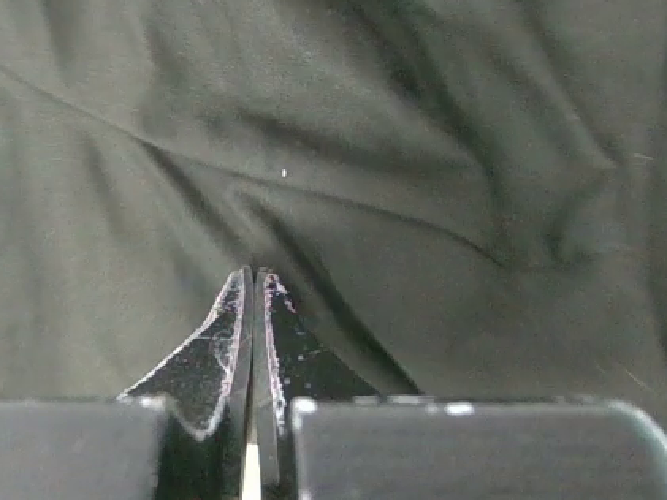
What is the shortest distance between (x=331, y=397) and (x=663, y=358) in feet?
0.336

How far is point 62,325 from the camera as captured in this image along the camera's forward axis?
7.49 inches

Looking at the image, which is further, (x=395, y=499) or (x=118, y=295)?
(x=118, y=295)

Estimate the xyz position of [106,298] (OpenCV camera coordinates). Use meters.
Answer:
(-0.068, 0.015, 0.180)

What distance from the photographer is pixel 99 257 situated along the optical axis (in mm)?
178

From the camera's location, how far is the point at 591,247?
151 mm

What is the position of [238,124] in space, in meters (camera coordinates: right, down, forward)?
(-0.024, -0.032, 0.153)

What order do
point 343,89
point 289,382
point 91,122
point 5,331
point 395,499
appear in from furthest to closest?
point 5,331 > point 91,122 > point 343,89 > point 289,382 > point 395,499

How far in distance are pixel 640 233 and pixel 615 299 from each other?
0.053ft

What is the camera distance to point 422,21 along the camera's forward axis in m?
0.144

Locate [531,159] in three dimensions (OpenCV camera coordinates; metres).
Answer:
(0.046, -0.021, 0.148)

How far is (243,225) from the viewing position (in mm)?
160

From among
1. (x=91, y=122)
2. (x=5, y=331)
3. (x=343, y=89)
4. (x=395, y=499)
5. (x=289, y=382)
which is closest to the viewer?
(x=395, y=499)

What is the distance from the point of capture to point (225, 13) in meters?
0.147

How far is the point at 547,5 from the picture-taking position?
141 millimetres

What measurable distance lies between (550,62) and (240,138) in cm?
7.4

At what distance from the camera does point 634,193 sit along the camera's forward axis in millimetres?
147

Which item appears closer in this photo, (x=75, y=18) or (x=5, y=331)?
(x=75, y=18)

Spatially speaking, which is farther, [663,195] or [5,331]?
[5,331]

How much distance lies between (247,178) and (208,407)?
91 millimetres

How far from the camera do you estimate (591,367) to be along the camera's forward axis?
0.500 feet

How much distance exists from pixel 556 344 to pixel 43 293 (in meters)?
0.150
